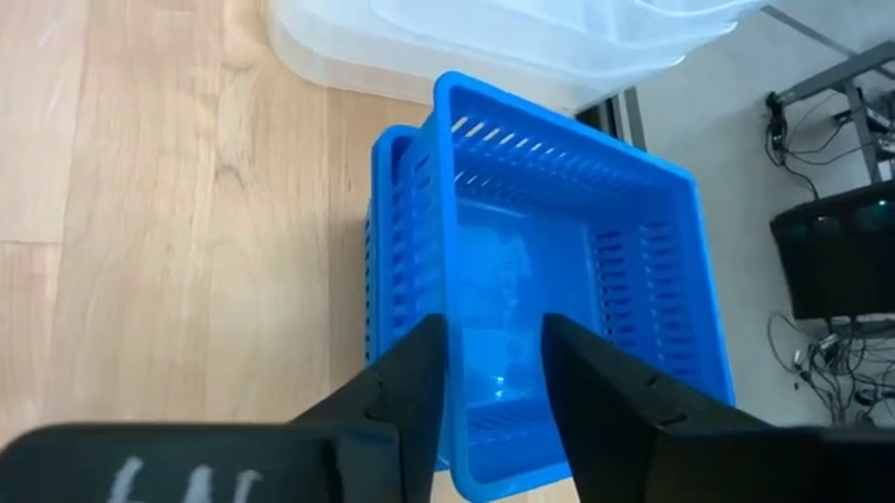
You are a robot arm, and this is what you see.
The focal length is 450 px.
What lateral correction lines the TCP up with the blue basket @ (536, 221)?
34 millimetres to the right
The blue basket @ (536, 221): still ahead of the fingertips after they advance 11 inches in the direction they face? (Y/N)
N
